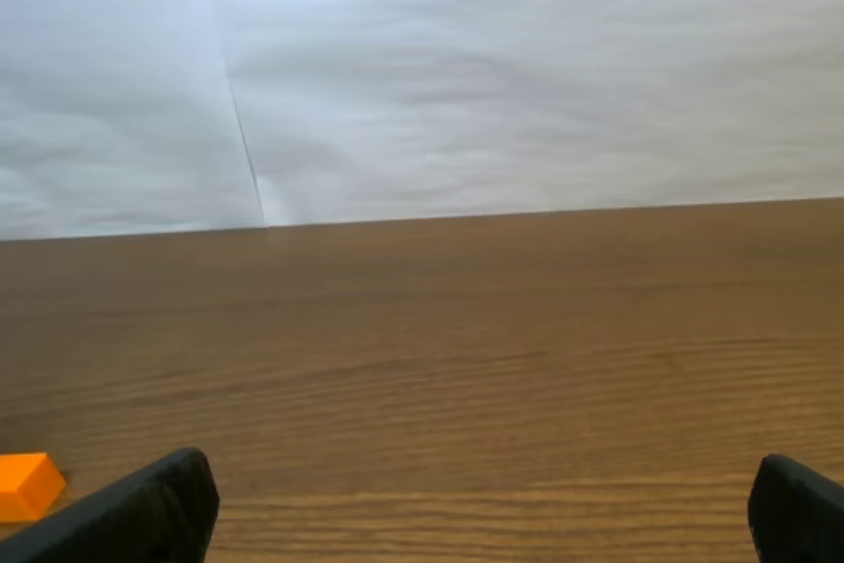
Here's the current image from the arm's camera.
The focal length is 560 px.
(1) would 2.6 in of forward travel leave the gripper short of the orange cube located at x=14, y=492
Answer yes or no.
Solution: yes
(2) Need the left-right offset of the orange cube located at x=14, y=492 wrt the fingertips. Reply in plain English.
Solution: Close to 9.9 in to the left.
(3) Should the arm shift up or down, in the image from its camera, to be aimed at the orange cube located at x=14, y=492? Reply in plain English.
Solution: In the picture, down.
